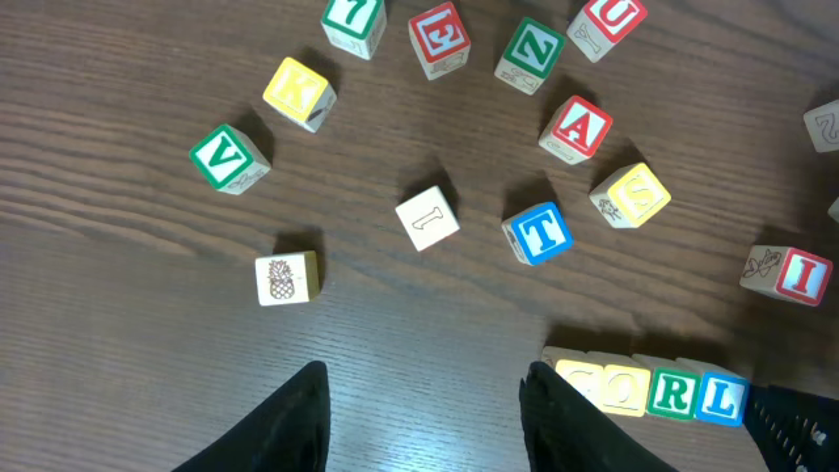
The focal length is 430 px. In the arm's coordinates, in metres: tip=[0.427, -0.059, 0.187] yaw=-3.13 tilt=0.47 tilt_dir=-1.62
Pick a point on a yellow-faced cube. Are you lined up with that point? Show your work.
Yellow-faced cube: at (302, 97)
Where the gripper would land: (410, 291)
Offset right in the picture ≈ -0.067 m
Offset up in the picture ≈ 0.119 m
Picture right, in the arm's axes = (cos(yaw), sin(yaw)) = (cos(-3.13), sin(-3.13)) = (-1.000, -0.012)
Picture up, in the arm's axes = (-sin(yaw), cos(yaw)) = (0.012, -1.000)
Move = offset right · picture right + offset up · picture up = -0.067 · (-1.000, -0.012) + 0.119 · (0.012, -1.000) = (0.068, -0.118) m
New position = tip + move = (0.427, -0.059) + (0.068, -0.118) = (0.495, -0.177) m
Distance to move = √(0.068² + (-0.118)²) = 0.136 m
Lined up (within 0.02 m)? 0.136 ≥ 0.02, so no
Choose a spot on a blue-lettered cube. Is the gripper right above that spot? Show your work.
Blue-lettered cube: at (538, 234)
Where the gripper would land: (410, 291)
Offset right in the picture ≈ 0.077 m
Offset up in the picture ≈ 0.038 m
Picture right, in the arm's axes = (cos(yaw), sin(yaw)) = (cos(-3.13), sin(-3.13)) = (-1.000, -0.012)
Picture up, in the arm's axes = (-sin(yaw), cos(yaw)) = (0.012, -1.000)
Move = offset right · picture right + offset up · picture up = 0.077 · (-1.000, -0.012) + 0.038 · (0.012, -1.000) = (-0.077, -0.039) m
New position = tip + move = (0.427, -0.059) + (-0.077, -0.039) = (0.350, -0.098) m
Distance to move = √((-0.077)² + (-0.039)²) = 0.086 m
Lined up (within 0.02 m)? 0.086 ≥ 0.02, so no
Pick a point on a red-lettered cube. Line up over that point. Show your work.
Red-lettered cube: at (574, 131)
Where the gripper would land: (410, 291)
Offset right in the picture ≈ 0.099 m
Offset up in the picture ≈ 0.101 m
Picture right, in the arm's axes = (cos(yaw), sin(yaw)) = (cos(-3.13), sin(-3.13)) = (-1.000, -0.012)
Picture up, in the arm's axes = (-sin(yaw), cos(yaw)) = (0.012, -1.000)
Move = offset right · picture right + offset up · picture up = 0.099 · (-1.000, -0.012) + 0.101 · (0.012, -1.000) = (-0.098, -0.102) m
New position = tip + move = (0.427, -0.059) + (-0.098, -0.102) = (0.329, -0.161) m
Distance to move = √((-0.098)² + (-0.102)²) = 0.141 m
Already lined up (within 0.02 m)? 0.141 ≥ 0.02, so no
